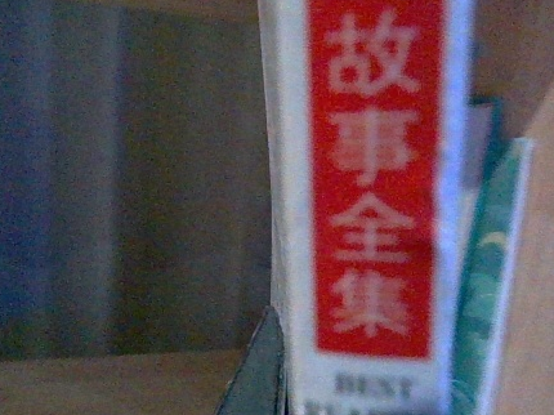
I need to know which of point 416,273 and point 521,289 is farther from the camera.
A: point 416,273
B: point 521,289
B
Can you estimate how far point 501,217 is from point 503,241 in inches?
0.5 inches
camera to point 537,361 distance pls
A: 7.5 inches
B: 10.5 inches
B
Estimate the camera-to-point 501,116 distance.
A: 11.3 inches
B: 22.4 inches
A
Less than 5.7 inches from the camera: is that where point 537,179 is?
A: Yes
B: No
B
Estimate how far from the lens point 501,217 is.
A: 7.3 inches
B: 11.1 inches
B
